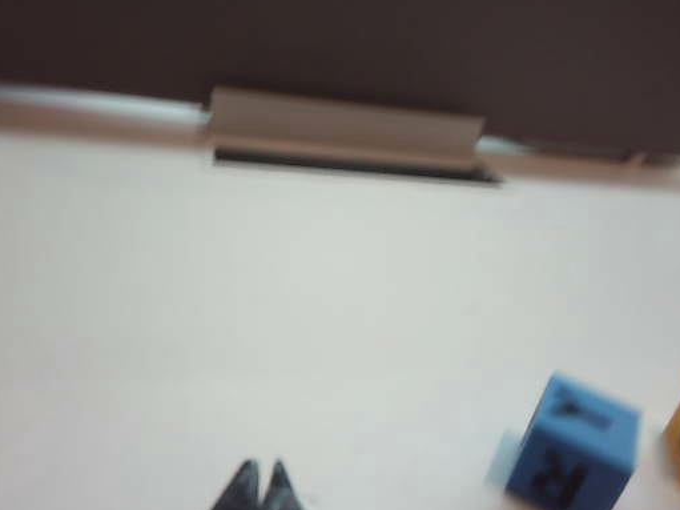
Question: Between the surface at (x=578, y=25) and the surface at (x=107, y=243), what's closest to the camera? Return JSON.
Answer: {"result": "surface at (x=107, y=243)"}

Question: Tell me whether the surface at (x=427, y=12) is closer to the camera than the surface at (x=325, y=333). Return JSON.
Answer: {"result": false}

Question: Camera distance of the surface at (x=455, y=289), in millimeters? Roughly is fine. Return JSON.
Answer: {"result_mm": 528}

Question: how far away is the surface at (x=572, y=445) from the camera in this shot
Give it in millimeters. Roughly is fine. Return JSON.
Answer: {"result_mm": 313}

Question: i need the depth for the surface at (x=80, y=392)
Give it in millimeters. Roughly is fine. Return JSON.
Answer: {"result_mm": 342}

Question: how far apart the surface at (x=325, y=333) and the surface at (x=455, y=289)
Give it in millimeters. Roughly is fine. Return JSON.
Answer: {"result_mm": 147}

